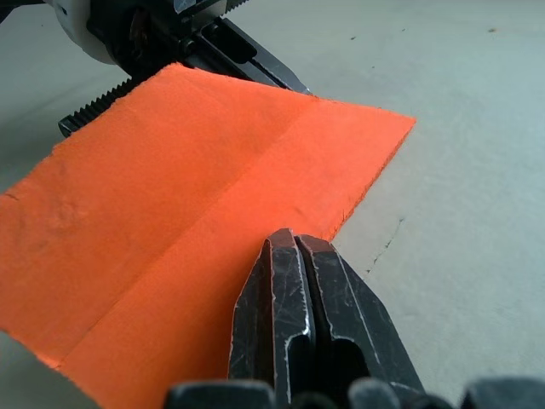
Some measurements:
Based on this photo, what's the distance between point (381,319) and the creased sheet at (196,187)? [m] 0.082 m
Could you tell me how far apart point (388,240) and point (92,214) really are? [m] 0.102 m
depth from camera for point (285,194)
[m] 0.116 m
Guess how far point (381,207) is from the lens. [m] 0.129 m
